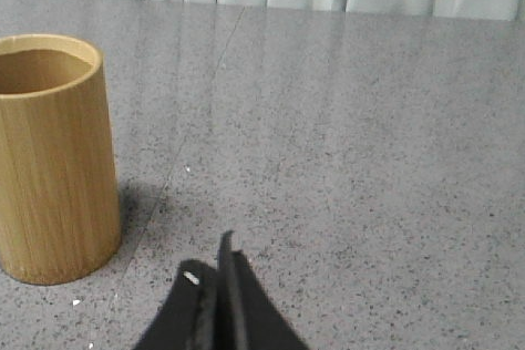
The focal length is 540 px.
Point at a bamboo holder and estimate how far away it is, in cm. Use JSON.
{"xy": [29, 95], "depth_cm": 27.1}
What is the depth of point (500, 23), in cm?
70.4
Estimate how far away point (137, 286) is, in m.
0.33
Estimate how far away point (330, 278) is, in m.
0.34
